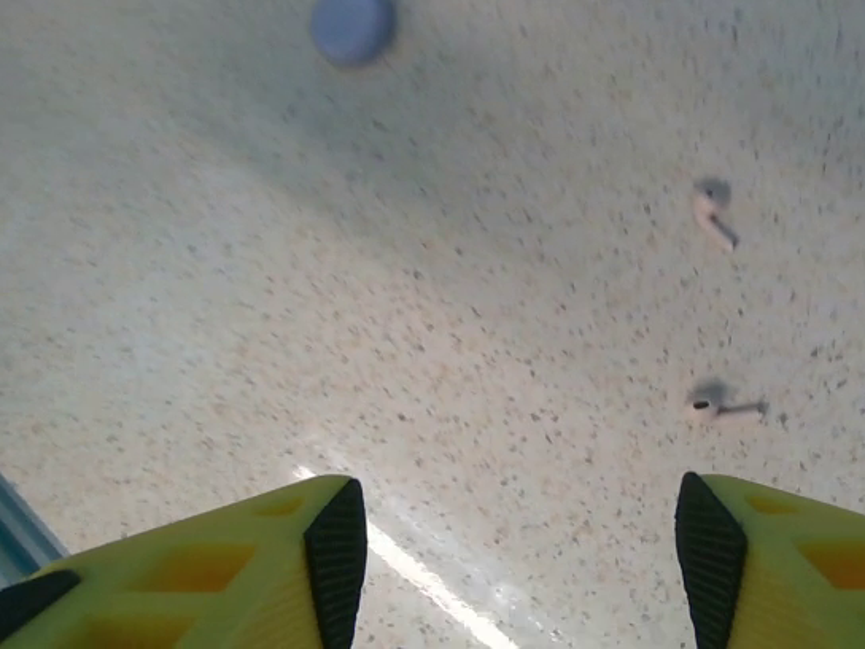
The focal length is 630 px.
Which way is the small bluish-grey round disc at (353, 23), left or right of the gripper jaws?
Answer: left
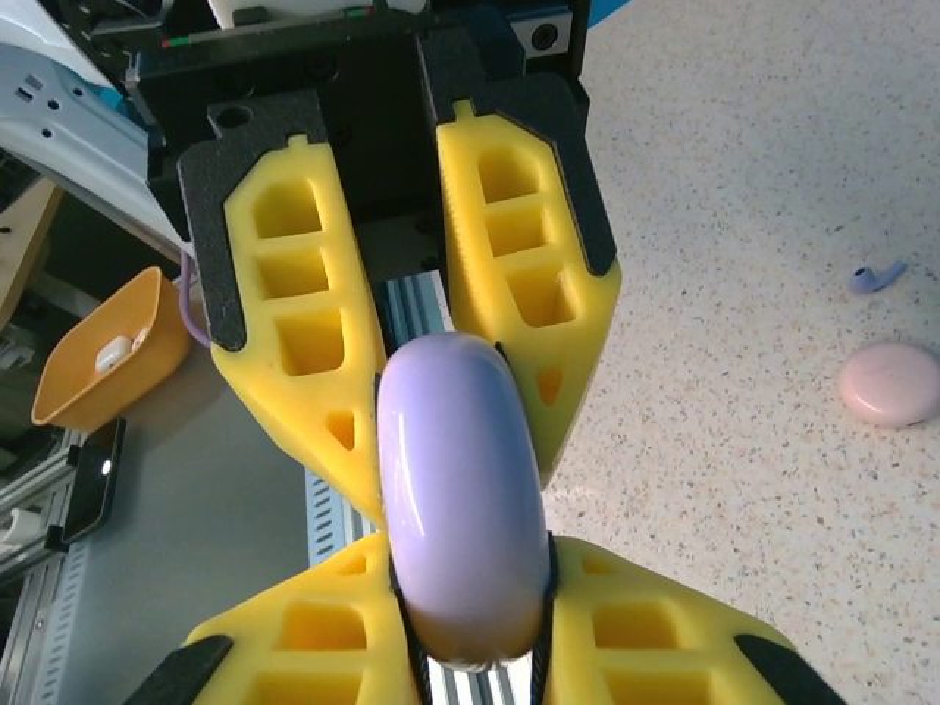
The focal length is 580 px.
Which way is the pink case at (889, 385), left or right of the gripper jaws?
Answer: right
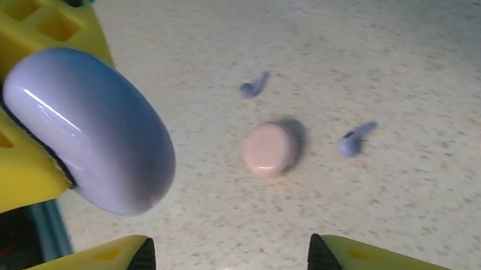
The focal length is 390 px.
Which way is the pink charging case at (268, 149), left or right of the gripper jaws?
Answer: right
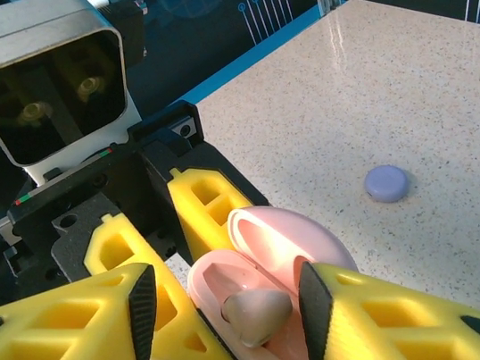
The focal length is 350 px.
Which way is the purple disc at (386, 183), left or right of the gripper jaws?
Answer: right
